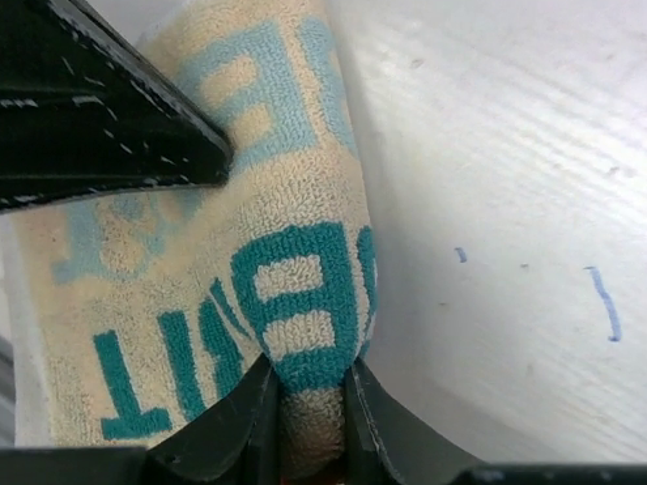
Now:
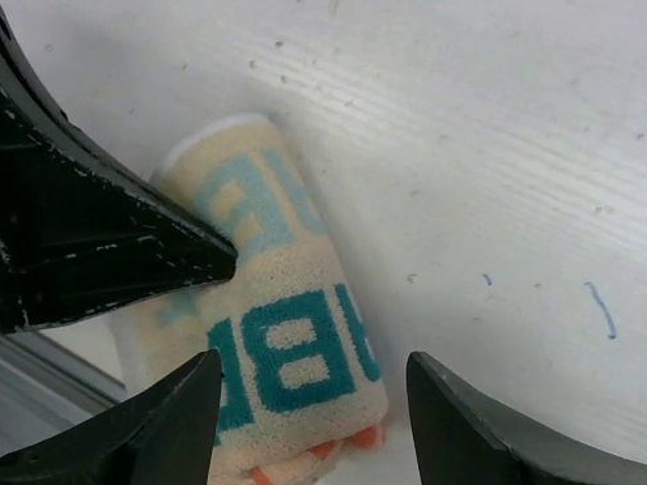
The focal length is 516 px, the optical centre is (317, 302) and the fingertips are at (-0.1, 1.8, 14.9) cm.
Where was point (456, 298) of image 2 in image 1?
[420, 276]
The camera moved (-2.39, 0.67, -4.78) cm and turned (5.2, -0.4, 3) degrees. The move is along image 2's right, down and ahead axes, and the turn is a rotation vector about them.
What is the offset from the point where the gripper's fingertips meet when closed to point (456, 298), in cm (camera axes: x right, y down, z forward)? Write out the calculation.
Same point in image 1: (420, 276)
Lens distortion: small
Without the rotation = (420, 276) rotated by (-5.2, 0.4, -3) degrees = (423, 317)
Shift in x = 423 - 456 = -33 px
Pixels from centre = 423 - 317 = 106 px
Depth = (focal length × move right - pixels from centre × move ahead) / shift = (516 × (-2.39) - 106 × (-4.78)) / (-33) = (-1233.24 - (-506.68)) / (-33) = -726.56 / (-33) = 22.0 cm
Right of the camera = (x - centre x) × depth / focal length = (456 - 317) × 22.0 / 516 = 5.9 cm
Down from the camera = (y - centre y) × depth / focal length = (298 - 302) × 22.0 / 516 = -0.2 cm
Offset = (right, down, depth) - fingertips = (5.9, -0.2, 22.0) - (-0.1, 1.8, 14.9) = (6.0, -2.0, 7.1) cm
Is that point where the fingertips would close? no
